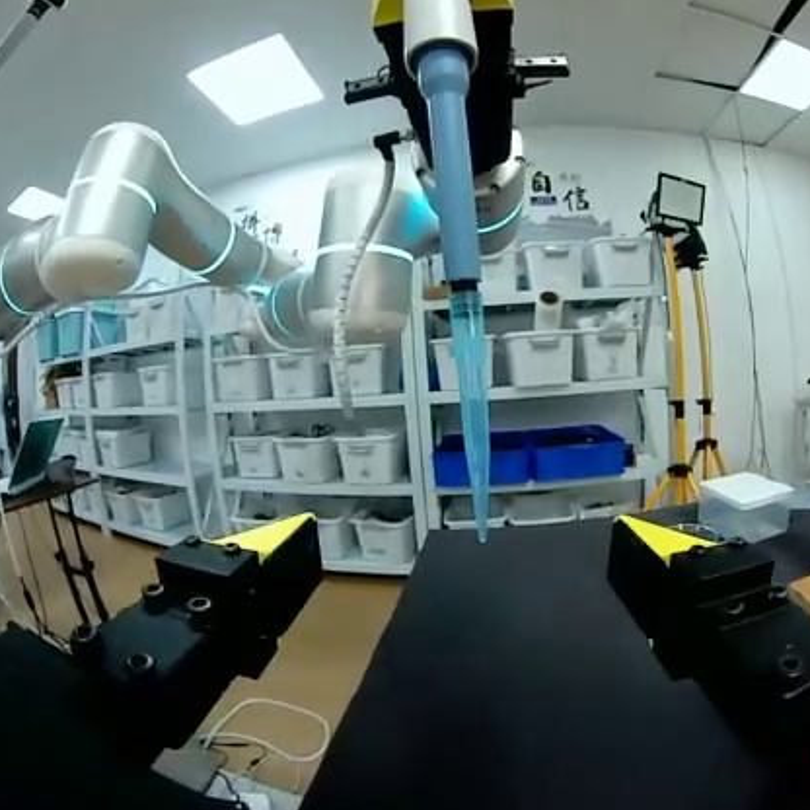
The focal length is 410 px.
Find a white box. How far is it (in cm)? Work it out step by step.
Position in the image: (540, 355)
Edge pixels: (509, 359), (571, 359)
Apparent size = 571 − 509 = 62 px
Actual size ≈ 26.6 cm
Depth = focal length × actual size / apparent size = 410 × 26.6 / 62 = 175.9 cm
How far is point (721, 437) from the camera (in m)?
2.197
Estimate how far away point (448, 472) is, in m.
1.791
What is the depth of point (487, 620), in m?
0.374
